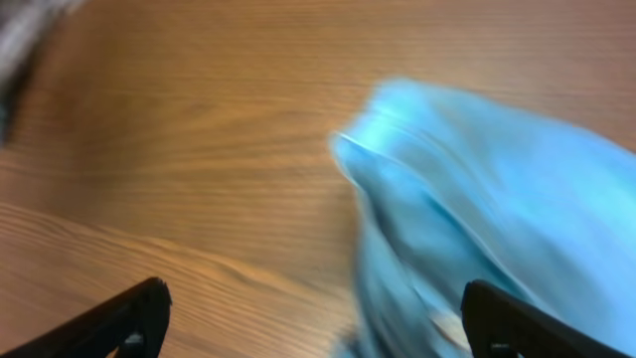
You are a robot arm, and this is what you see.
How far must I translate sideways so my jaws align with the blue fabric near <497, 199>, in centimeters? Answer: 10.4 centimeters to the right or so.
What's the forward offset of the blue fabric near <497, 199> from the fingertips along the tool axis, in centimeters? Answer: Roughly 9.1 centimeters ahead of the tips.
